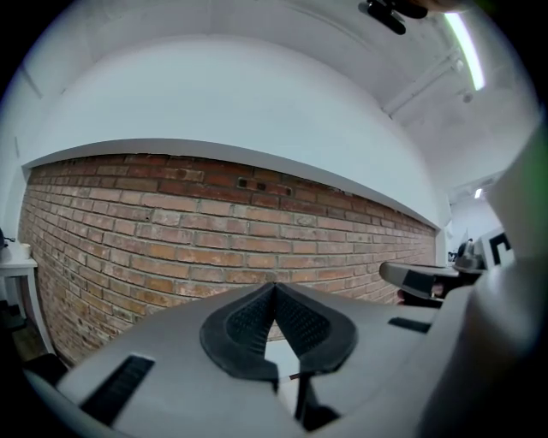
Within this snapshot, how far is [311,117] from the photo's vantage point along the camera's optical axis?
496 mm

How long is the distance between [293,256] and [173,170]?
0.593 metres

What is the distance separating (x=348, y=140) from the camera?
1.811 feet

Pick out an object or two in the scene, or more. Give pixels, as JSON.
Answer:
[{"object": "brick wall", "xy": [129, 249]}]

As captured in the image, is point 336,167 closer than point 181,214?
No

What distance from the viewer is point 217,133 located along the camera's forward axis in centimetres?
34.7

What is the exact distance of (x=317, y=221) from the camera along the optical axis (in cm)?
57.0

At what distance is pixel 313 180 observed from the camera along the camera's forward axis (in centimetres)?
53.8

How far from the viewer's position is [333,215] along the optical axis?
60.7cm

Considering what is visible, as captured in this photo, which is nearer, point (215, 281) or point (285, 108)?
point (215, 281)

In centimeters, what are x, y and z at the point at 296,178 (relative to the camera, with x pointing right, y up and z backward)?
(10.6, 19.2, -57.7)

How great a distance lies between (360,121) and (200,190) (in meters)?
1.090

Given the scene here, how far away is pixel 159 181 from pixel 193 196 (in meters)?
0.164

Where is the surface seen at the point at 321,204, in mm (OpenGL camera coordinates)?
(229, 76, -595)

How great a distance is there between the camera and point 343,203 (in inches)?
25.36

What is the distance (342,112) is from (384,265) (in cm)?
92.2

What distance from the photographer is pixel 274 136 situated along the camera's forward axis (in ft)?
1.336

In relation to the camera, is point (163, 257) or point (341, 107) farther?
point (341, 107)
